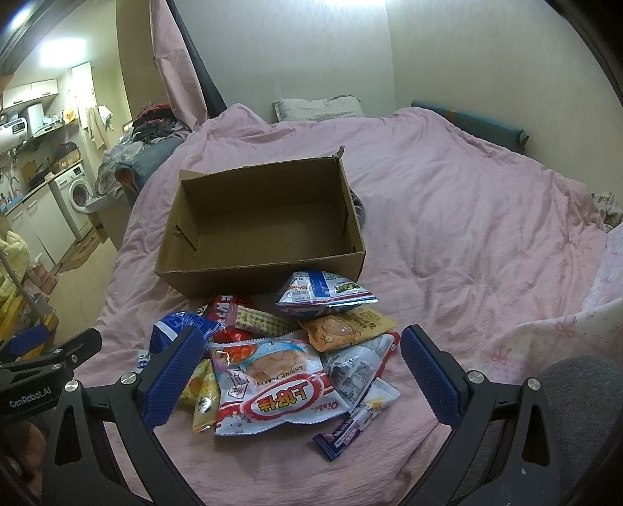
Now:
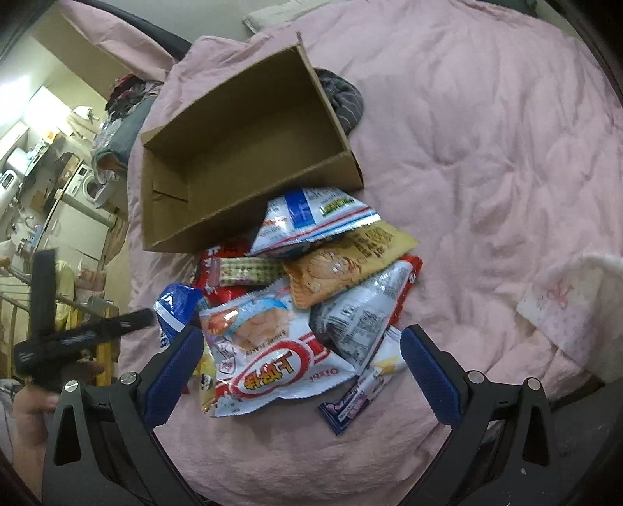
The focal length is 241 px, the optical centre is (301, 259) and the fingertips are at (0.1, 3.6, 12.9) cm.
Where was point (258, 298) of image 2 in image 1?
[276, 341]
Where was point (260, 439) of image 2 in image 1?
[245, 470]
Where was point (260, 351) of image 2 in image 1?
[274, 381]
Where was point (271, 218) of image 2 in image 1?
[296, 284]
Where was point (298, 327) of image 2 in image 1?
[313, 365]
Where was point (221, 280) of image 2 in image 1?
[237, 322]
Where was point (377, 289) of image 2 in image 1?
[371, 348]
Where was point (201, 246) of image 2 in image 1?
[203, 293]
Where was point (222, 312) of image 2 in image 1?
[237, 347]
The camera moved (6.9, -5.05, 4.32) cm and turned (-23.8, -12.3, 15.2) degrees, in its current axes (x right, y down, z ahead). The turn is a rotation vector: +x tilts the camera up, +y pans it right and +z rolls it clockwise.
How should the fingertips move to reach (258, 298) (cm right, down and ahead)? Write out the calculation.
Match in image 1: (276, 341)
Lens distortion: small
Without the rotation = (276, 341) rotated by (23.8, 12.3, -15.2) degrees = (336, 236)
Parallax in x = 336 - 258 = 78 px
Pixels from centre = 336 - 301 = 35 px
Depth = (focal length * move right - pixels from centre * move ahead) / parallax = (241 * 6.9 - 35 * 4.32) / 78 = (1662.9 - 151.2) / 78 = 1511.7 / 78 = 19.4 cm
Right of the camera ≈ -3.5 cm
Down from the camera ≈ 3.3 cm
Offset = (right, down, depth) - fingertips = (-3.5, 3.3, 19.4) - (0.1, 3.6, 12.9) = (-3.6, -0.3, 6.5) cm
Between the fingers? no
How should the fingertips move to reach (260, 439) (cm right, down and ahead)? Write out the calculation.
Match in image 1: (245, 470)
Lens distortion: too large to triangulate
Depth ≈ 17.2 cm
Right of the camera ≈ -3.8 cm
Down from the camera ≈ 16.5 cm
Offset = (right, down, depth) - fingertips = (-3.8, 16.5, 17.2) - (0.1, 3.6, 12.9) = (-3.9, 12.9, 4.3) cm
Between the fingers? no
